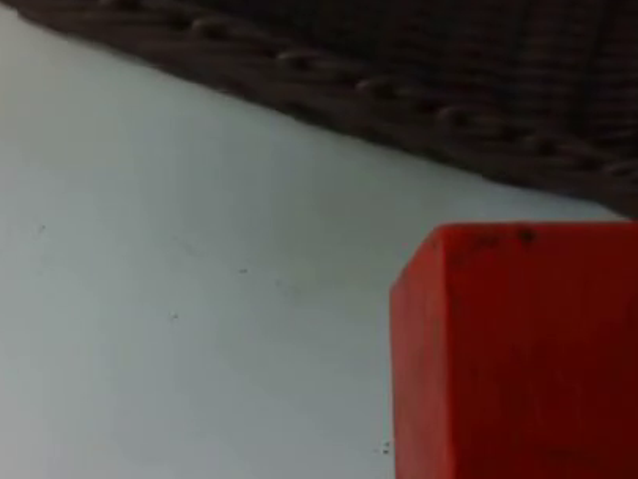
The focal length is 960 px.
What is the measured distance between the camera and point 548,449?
0.105m

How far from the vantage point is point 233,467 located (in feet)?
0.974

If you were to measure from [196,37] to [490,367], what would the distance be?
181 millimetres

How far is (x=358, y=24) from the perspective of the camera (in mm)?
330

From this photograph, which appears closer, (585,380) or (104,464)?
(585,380)

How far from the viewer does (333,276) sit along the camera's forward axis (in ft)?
1.043

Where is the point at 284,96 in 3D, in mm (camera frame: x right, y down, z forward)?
(-10, -39, 268)

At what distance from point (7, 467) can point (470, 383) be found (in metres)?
0.226

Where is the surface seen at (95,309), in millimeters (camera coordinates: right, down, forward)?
(-73, 23, 311)

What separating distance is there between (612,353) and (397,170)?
225mm

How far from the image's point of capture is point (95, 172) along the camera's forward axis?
1.072 feet

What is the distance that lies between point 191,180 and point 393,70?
3.02 inches

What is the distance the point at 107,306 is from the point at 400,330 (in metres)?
0.187

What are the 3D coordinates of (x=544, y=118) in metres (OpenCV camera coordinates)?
(0.073, -0.039, 0.322)

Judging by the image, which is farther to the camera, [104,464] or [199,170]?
[199,170]

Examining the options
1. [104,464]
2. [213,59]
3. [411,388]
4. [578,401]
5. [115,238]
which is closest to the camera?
[578,401]

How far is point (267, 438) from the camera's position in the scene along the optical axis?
0.984 ft

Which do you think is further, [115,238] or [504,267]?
[115,238]

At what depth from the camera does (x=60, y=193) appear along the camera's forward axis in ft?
1.063

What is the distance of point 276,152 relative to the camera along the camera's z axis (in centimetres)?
33.1

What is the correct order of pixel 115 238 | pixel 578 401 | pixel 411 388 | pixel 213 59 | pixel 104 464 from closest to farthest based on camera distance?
pixel 578 401
pixel 411 388
pixel 213 59
pixel 104 464
pixel 115 238

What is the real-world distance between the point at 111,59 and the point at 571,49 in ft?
0.515

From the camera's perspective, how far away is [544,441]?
0.105 metres
